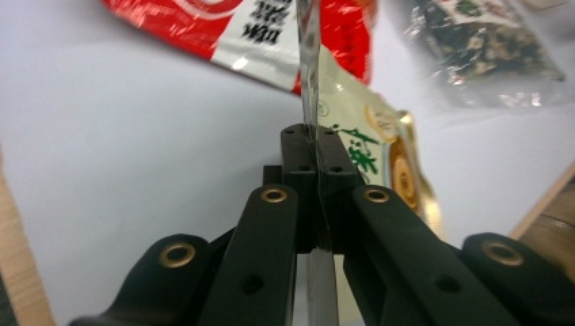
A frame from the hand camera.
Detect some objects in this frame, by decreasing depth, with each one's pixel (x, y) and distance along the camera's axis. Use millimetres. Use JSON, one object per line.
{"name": "clear plastic food bag", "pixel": [487, 56], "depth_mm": 264}
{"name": "red and white packet", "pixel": [254, 38], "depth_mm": 206}

